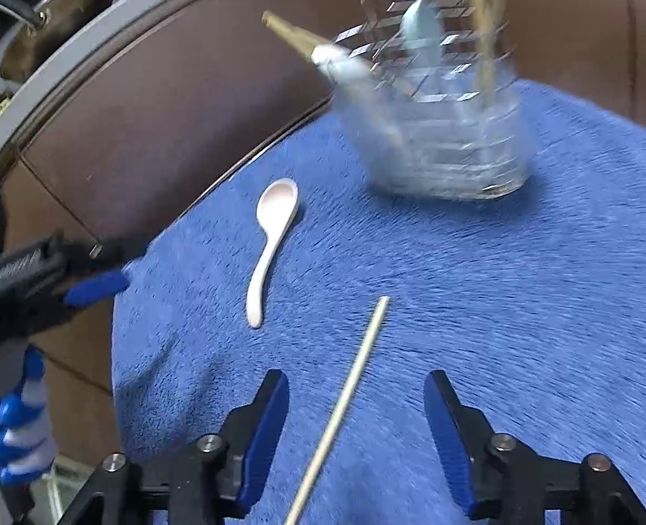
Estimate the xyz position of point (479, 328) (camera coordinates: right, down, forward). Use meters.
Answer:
(0.094, 0.039, 0.184)

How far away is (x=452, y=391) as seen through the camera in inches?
3.68

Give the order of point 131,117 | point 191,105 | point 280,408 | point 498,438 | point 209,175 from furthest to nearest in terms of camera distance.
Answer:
point 209,175 → point 191,105 → point 131,117 → point 280,408 → point 498,438

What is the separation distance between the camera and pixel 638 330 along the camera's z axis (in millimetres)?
129

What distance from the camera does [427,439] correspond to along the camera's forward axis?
0.514 ft

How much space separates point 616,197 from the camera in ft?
0.610

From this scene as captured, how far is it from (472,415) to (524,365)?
104mm

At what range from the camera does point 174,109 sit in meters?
0.472

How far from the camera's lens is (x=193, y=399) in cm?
24.4

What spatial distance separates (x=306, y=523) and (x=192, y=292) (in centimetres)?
25.0

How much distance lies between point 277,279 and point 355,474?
17.2 centimetres

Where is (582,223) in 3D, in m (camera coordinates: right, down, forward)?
(0.186, -0.034, 0.190)

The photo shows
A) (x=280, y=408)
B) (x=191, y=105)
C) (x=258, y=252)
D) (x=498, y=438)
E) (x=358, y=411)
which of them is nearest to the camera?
(x=498, y=438)

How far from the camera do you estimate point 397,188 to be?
27.7cm

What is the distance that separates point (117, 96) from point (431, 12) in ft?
1.517

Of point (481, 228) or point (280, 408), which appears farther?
point (481, 228)

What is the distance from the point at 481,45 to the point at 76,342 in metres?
0.737

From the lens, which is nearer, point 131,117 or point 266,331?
point 266,331

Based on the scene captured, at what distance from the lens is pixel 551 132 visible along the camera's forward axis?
0.256 metres

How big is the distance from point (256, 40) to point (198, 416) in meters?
0.569

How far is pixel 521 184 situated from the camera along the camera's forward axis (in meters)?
0.221

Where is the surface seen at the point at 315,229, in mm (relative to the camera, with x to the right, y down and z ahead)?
(-7, -30, 307)
